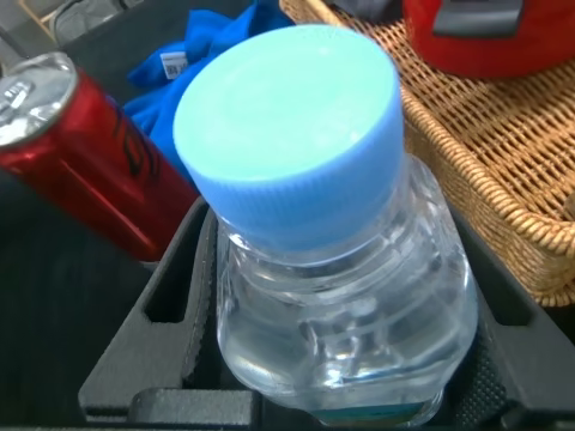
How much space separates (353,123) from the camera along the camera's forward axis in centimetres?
6.6

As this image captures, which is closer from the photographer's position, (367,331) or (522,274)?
(367,331)

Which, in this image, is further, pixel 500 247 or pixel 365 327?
pixel 500 247

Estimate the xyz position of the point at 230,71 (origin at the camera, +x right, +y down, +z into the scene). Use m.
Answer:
(-0.012, -0.031, 0.083)

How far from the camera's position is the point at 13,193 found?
39.0 centimetres

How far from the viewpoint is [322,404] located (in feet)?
0.281

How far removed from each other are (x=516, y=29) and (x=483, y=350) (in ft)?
0.622

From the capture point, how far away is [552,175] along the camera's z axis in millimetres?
216

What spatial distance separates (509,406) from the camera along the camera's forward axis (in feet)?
0.243

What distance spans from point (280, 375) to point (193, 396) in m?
0.023

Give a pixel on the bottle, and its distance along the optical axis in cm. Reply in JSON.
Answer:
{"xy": [332, 275], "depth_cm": 8.1}

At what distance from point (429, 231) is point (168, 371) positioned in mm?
64

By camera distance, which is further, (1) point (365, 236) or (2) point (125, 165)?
(2) point (125, 165)

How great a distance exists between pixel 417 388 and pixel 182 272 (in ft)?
0.210

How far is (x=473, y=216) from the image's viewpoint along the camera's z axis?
0.190 metres

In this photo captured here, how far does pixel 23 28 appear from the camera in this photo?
2038 millimetres

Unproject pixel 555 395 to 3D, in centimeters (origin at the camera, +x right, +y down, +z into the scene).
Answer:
(5.1, 3.4, 7.2)

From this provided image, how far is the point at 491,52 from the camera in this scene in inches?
9.34
